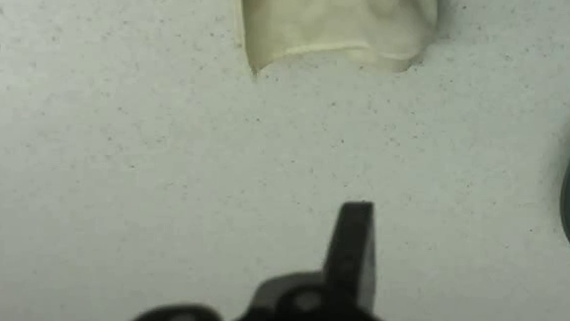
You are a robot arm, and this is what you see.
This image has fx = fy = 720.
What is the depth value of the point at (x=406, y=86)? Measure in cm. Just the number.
49.6
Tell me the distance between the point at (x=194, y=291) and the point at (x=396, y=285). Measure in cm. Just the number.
17.8
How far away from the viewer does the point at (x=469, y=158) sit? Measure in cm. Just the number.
53.3
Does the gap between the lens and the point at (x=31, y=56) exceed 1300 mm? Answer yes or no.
no
